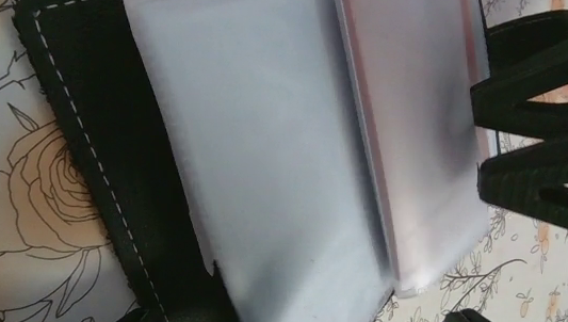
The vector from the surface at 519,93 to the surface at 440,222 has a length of 49 mm.
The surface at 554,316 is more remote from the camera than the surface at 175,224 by 159 mm.
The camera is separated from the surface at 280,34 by 101 mm.
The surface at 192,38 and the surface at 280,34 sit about 22 mm from each other.
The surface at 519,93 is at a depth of 145 mm.
